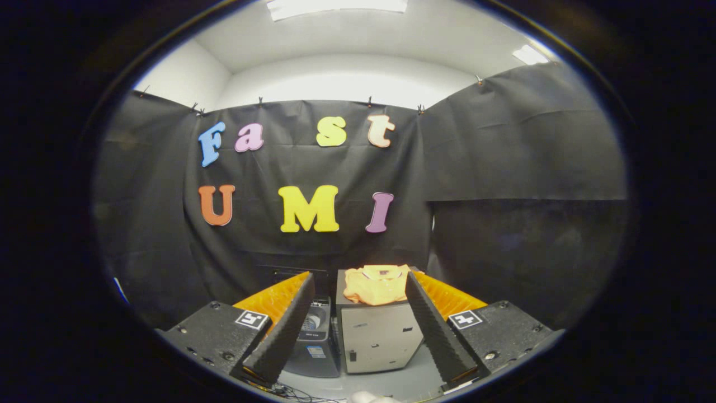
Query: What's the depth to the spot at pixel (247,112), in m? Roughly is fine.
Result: 0.95 m
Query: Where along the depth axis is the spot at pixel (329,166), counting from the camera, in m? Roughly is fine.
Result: 1.07 m
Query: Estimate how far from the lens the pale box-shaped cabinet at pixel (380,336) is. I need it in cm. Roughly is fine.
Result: 51 cm
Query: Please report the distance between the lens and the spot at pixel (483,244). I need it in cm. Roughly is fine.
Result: 72 cm
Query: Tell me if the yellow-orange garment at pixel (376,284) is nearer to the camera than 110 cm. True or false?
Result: True
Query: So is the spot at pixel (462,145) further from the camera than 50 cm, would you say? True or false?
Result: True
